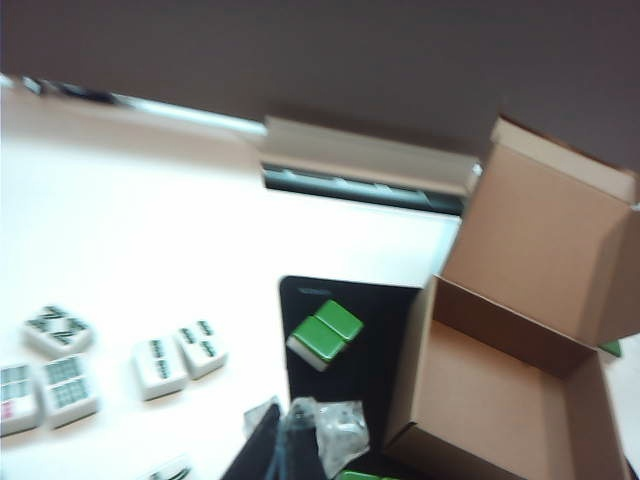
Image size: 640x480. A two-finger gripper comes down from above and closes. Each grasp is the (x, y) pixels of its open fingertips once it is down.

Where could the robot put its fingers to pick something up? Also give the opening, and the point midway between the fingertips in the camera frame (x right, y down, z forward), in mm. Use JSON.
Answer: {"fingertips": [[159, 332], [198, 393]], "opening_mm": 68, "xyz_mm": [-129, 103, 391]}

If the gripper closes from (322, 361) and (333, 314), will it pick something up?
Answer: No

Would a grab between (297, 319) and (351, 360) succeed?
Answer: Yes

